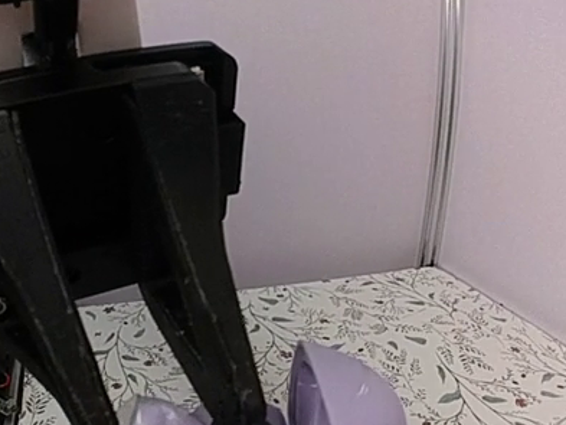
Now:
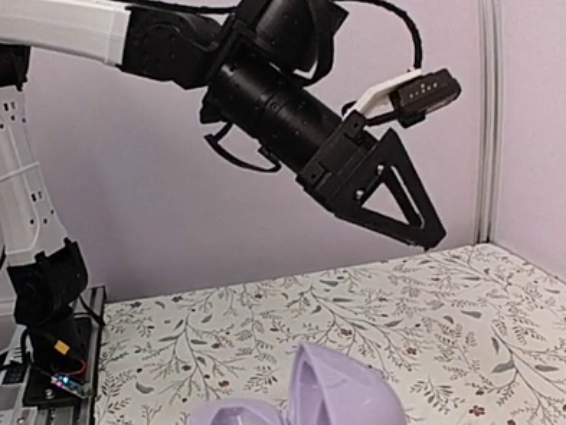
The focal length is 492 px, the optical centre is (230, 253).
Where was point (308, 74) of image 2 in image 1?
moved
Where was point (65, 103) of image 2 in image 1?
hidden
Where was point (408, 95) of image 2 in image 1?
moved
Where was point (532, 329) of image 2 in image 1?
[478, 358]
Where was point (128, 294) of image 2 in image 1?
hidden
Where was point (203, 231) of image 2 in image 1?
hidden
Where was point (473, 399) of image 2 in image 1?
out of view
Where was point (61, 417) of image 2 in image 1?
out of view
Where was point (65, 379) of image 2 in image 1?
out of view
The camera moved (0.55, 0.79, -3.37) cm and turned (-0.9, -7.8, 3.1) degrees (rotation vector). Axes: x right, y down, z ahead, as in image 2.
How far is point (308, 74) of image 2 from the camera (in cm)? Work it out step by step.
Same point in image 1: it moved, so can't triangulate
Depth by eye ≈ 34.6 cm
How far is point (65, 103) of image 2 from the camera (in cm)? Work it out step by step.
Same point in image 1: hidden, so can't triangulate
Depth by eye ≈ 68.3 cm
